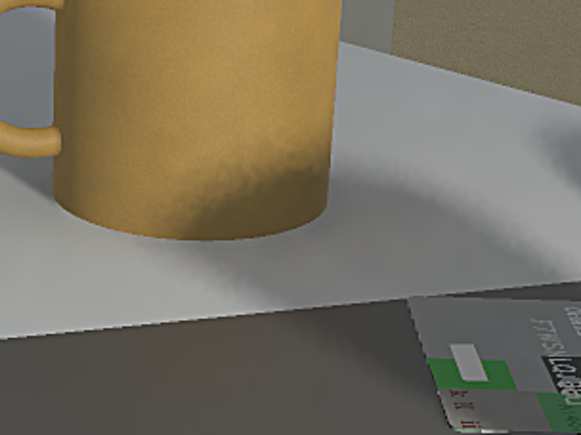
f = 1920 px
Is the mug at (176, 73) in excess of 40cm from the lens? yes
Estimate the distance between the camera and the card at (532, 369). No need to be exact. about 51cm
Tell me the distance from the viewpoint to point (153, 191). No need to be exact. about 59cm
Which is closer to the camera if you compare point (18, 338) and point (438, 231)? point (18, 338)
